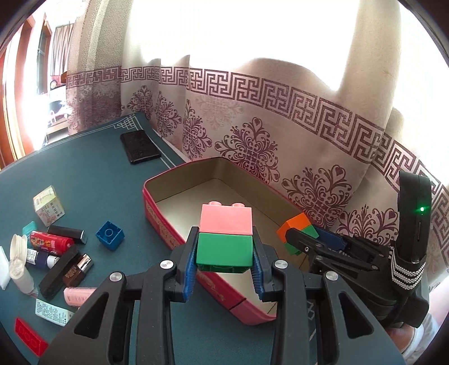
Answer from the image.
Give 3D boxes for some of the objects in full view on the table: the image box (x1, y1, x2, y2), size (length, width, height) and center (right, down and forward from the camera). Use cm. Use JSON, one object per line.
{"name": "blue toy block", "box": [96, 221, 124, 251], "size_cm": [3.5, 3.3, 2.3], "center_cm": [-16.5, 7.8, 20.1]}

